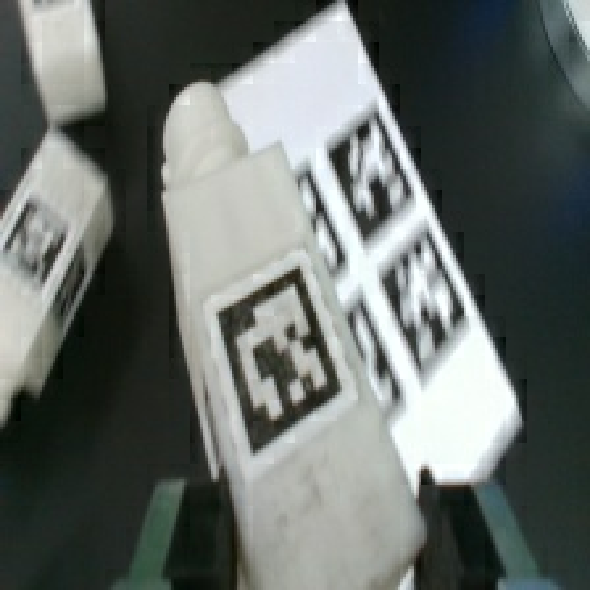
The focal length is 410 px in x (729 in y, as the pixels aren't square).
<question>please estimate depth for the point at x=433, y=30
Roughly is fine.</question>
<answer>~13 inches</answer>
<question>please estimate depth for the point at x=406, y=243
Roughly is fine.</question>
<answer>~11 inches</answer>
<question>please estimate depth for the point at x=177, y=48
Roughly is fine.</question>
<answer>~10 inches</answer>
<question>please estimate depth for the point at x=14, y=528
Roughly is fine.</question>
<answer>~7 inches</answer>
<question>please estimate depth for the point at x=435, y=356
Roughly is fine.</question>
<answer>~11 inches</answer>
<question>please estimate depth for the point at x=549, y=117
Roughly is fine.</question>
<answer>~14 inches</answer>
